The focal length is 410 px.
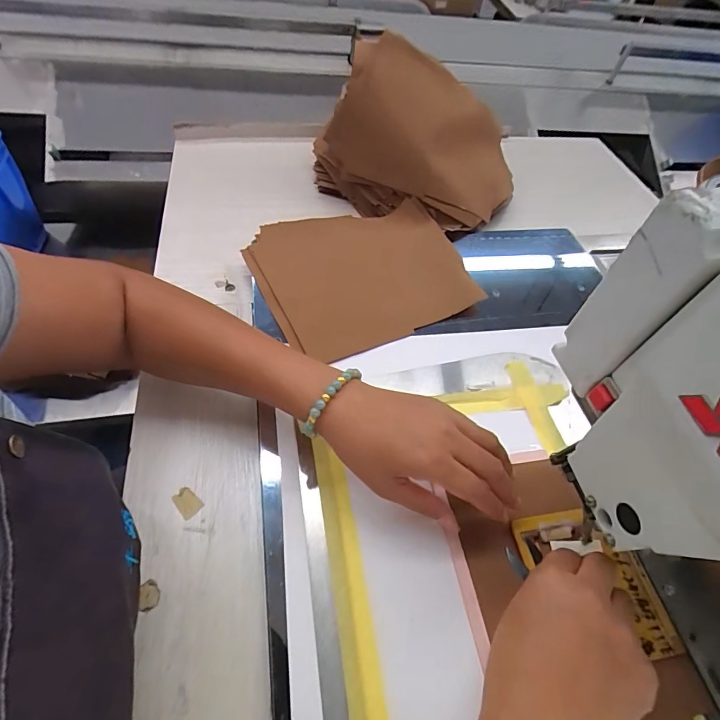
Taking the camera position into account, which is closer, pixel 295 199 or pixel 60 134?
pixel 295 199

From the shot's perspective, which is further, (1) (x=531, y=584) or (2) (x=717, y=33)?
(2) (x=717, y=33)

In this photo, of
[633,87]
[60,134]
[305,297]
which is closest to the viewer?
[305,297]

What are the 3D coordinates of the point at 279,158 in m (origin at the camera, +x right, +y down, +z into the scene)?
(-0.134, -0.335, 0.686)

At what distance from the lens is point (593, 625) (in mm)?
229

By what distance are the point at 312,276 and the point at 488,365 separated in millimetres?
220

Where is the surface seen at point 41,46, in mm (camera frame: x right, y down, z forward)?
(-702, -690, 910)

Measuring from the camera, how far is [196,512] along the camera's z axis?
34.5 centimetres

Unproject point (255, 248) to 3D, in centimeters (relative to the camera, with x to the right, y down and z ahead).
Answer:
(-13.0, -13.9, 51.5)

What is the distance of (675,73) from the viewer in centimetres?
116.2

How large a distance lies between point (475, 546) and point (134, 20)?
1307 mm

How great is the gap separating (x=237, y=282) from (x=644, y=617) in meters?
0.501

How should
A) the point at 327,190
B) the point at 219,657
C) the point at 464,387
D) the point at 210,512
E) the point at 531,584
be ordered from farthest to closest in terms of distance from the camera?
the point at 327,190, the point at 464,387, the point at 210,512, the point at 219,657, the point at 531,584

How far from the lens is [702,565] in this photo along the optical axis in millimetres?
313

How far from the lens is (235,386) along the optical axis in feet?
1.145

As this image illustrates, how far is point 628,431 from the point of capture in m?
0.238

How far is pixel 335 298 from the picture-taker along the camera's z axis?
46.4 centimetres

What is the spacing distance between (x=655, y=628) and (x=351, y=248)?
452mm

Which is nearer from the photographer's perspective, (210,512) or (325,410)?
(325,410)

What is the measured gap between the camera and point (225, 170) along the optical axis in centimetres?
68.3

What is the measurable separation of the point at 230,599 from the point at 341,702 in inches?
4.14

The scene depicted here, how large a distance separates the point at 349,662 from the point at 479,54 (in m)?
1.651

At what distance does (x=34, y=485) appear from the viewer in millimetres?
211
